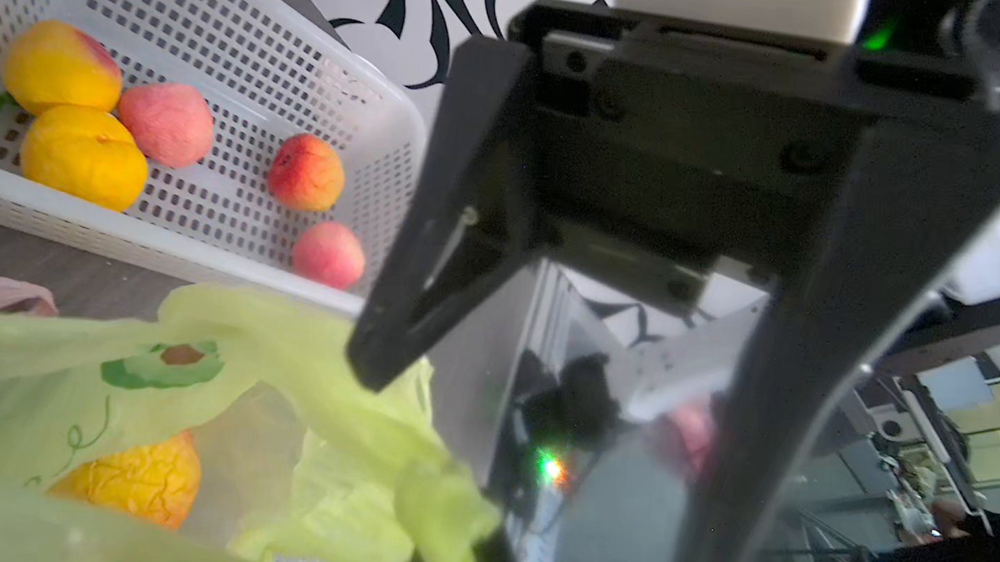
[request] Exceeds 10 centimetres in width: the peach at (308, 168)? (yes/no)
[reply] no
